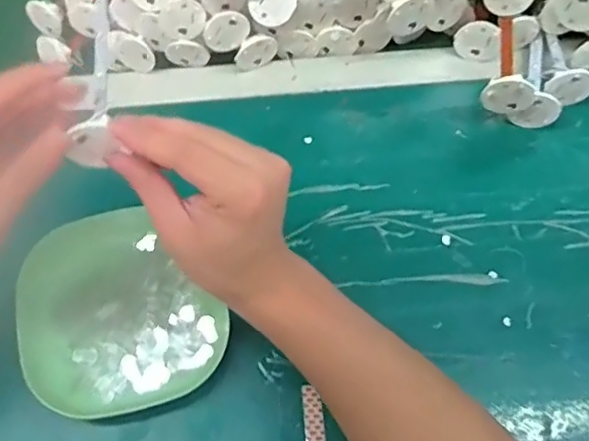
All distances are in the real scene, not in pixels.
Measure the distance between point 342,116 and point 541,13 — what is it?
7.96 inches

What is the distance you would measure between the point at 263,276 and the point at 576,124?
13.02 inches

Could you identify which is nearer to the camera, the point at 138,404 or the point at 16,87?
the point at 16,87

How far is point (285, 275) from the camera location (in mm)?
354

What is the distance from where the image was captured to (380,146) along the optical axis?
510mm

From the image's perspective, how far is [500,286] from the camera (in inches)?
18.26

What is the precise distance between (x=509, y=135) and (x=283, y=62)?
20.4cm

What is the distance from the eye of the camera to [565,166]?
1.674 ft

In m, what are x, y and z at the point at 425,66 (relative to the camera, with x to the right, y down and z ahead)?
(0.115, -0.140, 0.551)

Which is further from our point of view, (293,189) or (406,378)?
(293,189)

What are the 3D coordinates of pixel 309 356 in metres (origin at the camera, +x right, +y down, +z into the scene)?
(0.008, 0.081, 0.365)

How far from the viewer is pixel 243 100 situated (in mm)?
525

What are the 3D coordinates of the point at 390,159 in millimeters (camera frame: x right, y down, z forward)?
(77, -51, 505)

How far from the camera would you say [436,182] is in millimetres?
498

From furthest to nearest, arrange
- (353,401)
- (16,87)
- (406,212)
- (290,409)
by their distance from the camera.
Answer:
1. (406,212)
2. (290,409)
3. (353,401)
4. (16,87)

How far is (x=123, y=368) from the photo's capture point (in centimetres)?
40.8

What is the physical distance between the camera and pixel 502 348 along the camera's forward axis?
17.35 inches

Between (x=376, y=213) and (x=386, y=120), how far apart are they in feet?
0.295

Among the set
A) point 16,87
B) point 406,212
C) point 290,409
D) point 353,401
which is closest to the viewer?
point 16,87

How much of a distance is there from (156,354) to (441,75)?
1.131ft

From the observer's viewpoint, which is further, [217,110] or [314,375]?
[217,110]

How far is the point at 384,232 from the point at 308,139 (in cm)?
10.0

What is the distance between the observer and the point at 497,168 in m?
0.508
